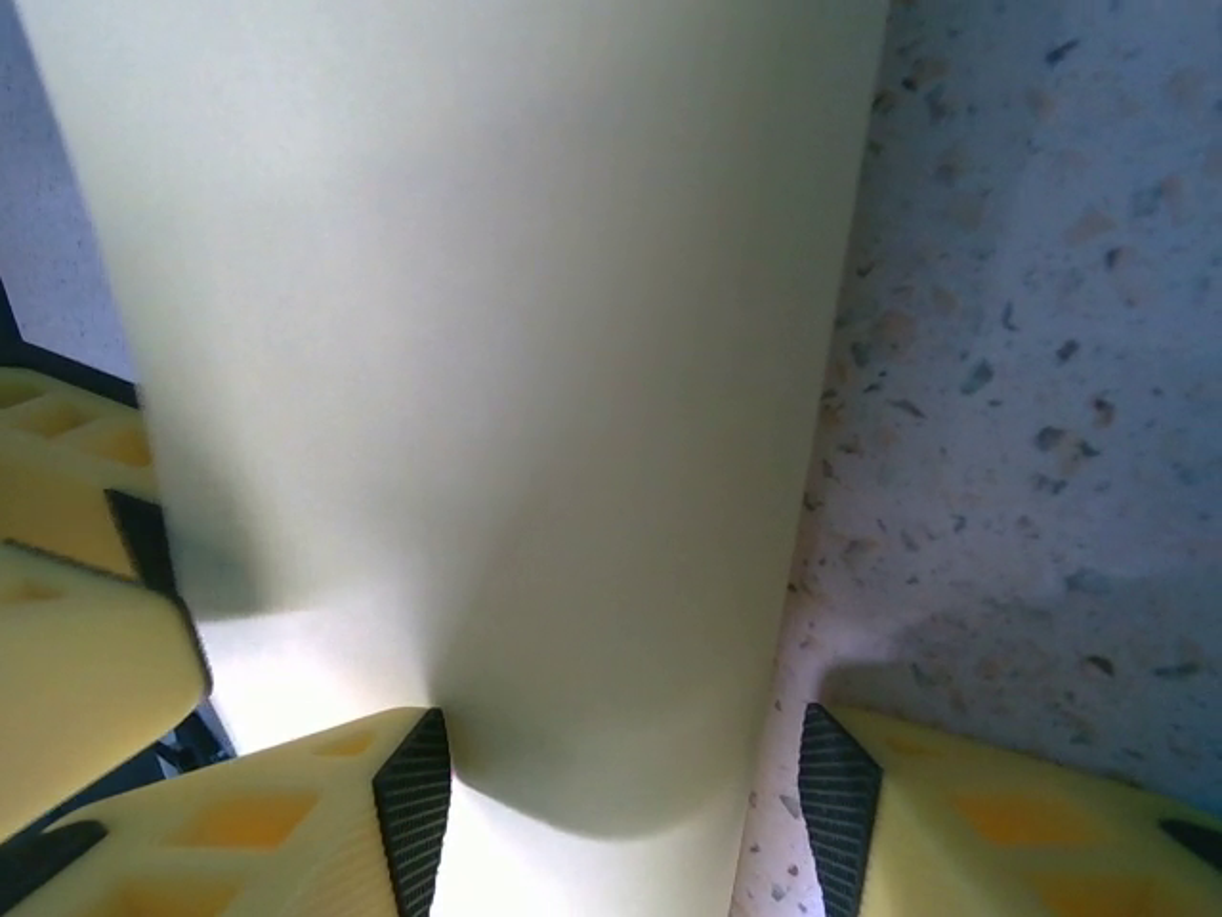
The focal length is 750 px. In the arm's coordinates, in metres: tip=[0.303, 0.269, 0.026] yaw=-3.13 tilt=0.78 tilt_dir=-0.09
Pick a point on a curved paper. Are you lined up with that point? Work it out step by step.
Curved paper: at (499, 383)
Where the gripper would land, going straight down: (625, 743)
Offset right in the image ≈ -0.007 m
Offset up in the image ≈ 0.047 m
Image right, in the arm's axes = (cos(yaw), sin(yaw)) = (cos(-3.13), sin(-3.13)) = (-1.000, -0.012)
Image up, in the arm's axes = (-sin(yaw), cos(yaw)) = (0.012, -1.000)
Move = offset right × image right + offset up × image up = -0.007 × (-1.000, -0.012) + 0.047 × (0.012, -1.000) = (0.008, -0.047) m
Target = tip + move = (0.303, 0.269) + (0.008, -0.047) = (0.311, 0.222) m
Distance to move = √(0.008² + (-0.047)²) = 0.048 m
Lined up (within 0.02 m)? 0.048 ≥ 0.02, so no
